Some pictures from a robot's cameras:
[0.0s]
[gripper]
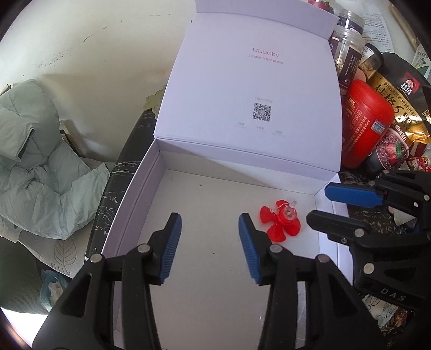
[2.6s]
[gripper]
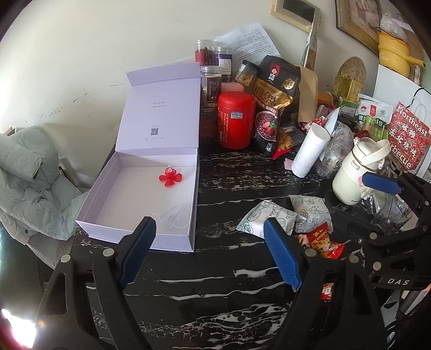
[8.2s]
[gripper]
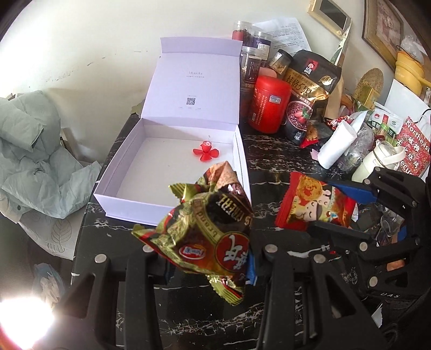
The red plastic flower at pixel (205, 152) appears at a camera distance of 35 centimetres.
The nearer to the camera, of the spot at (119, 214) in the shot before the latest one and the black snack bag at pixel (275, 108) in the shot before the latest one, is the spot at (119, 214) in the shot before the latest one.
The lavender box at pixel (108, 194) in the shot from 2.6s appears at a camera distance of 34 centimetres.
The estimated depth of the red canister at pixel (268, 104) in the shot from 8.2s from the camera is 39 centimetres.
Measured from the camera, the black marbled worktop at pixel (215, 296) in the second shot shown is 20 centimetres away.
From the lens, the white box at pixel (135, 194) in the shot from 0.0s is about 15 centimetres away.
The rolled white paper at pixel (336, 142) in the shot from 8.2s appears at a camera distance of 32 centimetres.
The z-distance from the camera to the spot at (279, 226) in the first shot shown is 17 centimetres.
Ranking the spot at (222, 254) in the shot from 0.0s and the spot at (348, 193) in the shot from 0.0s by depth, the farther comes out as the spot at (222, 254) in the shot from 0.0s.
